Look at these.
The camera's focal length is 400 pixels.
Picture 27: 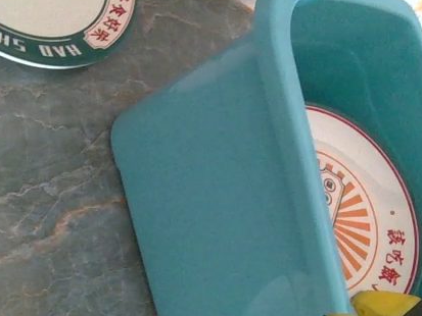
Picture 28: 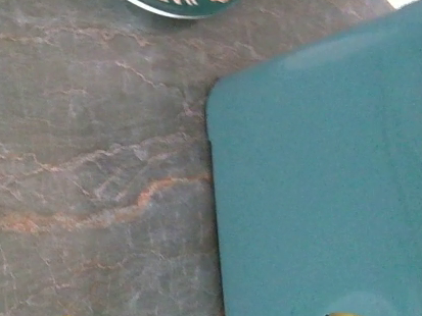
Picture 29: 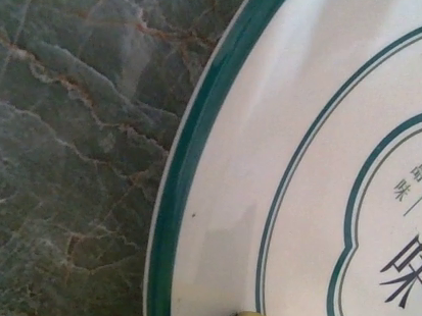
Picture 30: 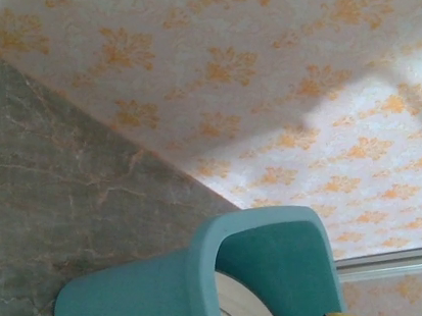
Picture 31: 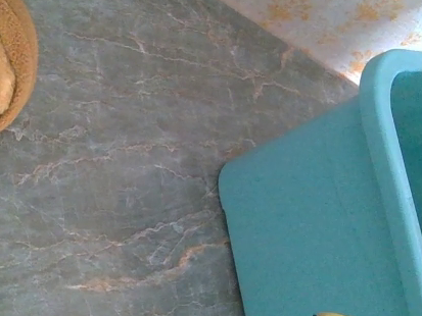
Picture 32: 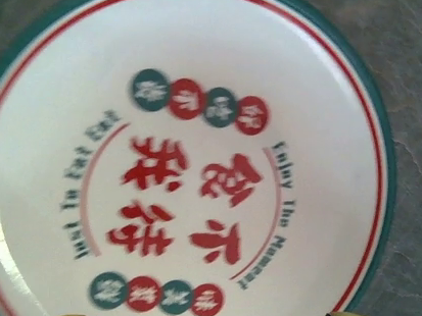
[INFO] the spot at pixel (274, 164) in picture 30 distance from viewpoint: 21.1in
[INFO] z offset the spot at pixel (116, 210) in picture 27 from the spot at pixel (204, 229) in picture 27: 2.8in
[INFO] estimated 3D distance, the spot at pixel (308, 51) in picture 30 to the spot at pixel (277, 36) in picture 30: 1.3in
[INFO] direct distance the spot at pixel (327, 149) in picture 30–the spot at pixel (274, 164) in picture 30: 2.8in
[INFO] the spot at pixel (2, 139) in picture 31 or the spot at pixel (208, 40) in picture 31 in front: the spot at pixel (2, 139) in picture 31
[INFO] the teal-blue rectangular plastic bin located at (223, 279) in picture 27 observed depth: 9.4in
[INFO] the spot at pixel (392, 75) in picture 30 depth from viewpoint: 15.3in
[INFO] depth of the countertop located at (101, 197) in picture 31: 12.0in
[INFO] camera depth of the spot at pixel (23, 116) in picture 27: 10.8in
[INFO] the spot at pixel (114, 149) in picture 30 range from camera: 17.9in
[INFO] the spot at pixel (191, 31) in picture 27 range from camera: 16.3in
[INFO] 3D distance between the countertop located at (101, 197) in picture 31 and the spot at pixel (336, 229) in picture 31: 6.8in
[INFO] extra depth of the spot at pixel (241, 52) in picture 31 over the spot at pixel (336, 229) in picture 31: 7.1in
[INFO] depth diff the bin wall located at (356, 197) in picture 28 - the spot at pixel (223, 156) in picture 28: -3.1in
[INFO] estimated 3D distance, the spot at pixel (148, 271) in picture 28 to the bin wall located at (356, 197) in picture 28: 5.4in
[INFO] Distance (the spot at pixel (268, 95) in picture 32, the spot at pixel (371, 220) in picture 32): 3.2in
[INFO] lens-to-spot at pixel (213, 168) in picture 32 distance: 6.8in
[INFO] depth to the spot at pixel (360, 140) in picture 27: 13.4in
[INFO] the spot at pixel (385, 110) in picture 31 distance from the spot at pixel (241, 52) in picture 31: 9.5in
